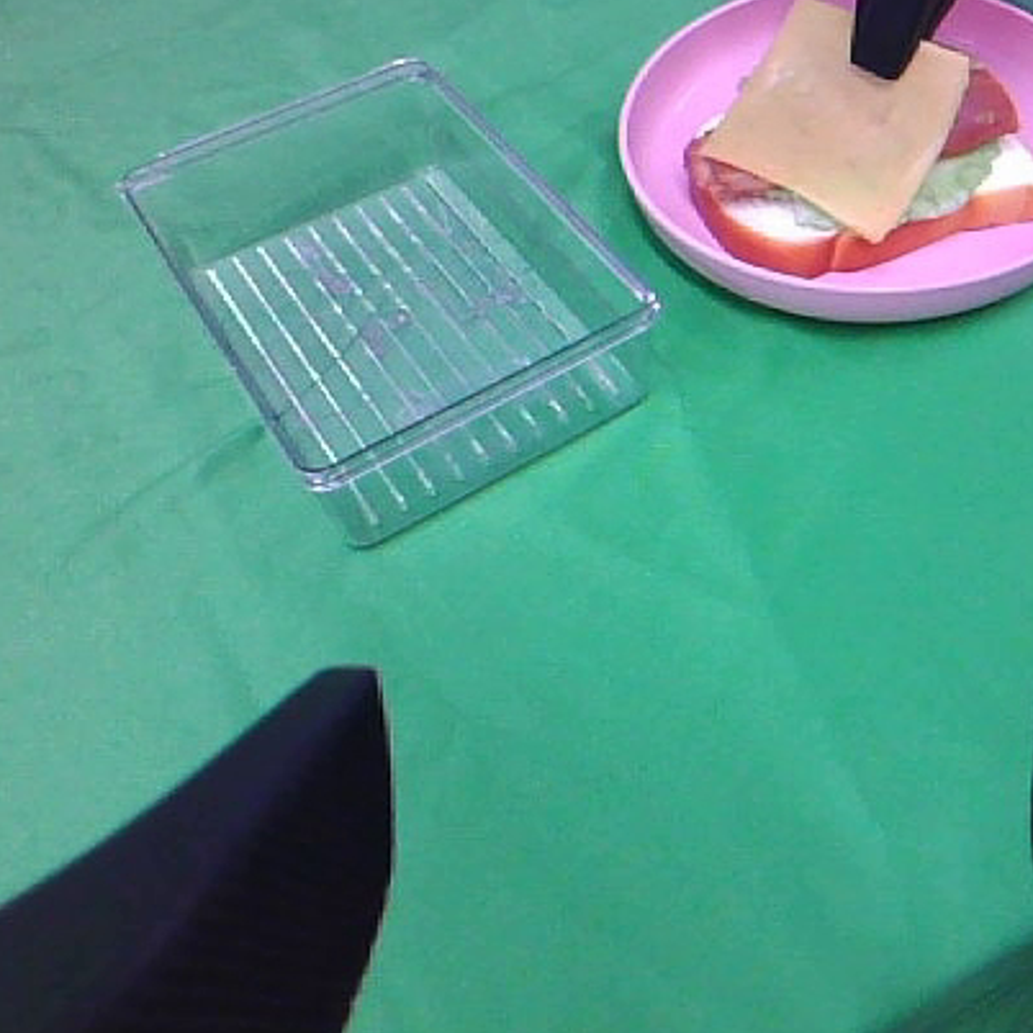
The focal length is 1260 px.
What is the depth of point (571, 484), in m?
0.449
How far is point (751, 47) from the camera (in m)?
0.589
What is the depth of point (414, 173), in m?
0.561
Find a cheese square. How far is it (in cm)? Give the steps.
Position in the image: (846, 137)
Edges: (760, 65), (937, 158)
Size in the image = sqrt((937 - 760)**2 + (158 - 65)**2) = 200 px
Actual size ~ 8.4 cm
Depth = focal length * actual size / size in the image = 1260 * 8.4 / 200 = 52.9 cm
